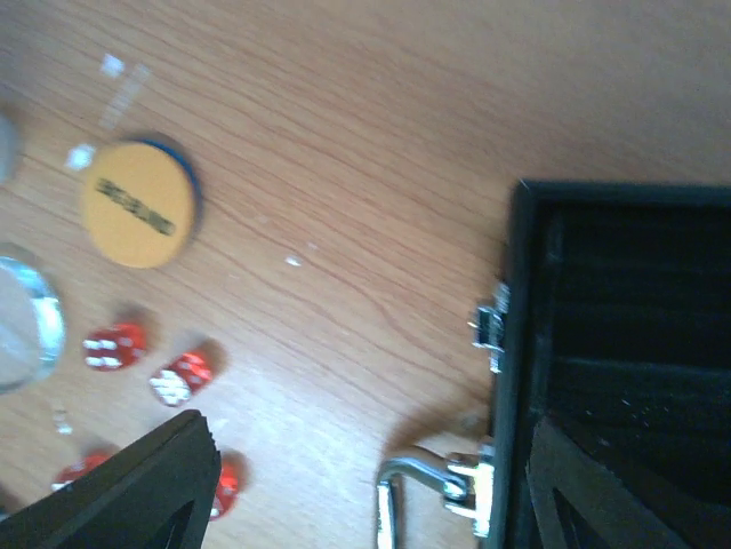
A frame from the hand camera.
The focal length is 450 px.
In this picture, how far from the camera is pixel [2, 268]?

19.4 centimeters

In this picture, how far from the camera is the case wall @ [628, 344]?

14.4 centimeters

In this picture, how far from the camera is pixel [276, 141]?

17.0 centimeters

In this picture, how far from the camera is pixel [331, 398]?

17.9 centimeters

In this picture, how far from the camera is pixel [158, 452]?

7.0 centimeters

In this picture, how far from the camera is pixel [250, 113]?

17.0 centimeters

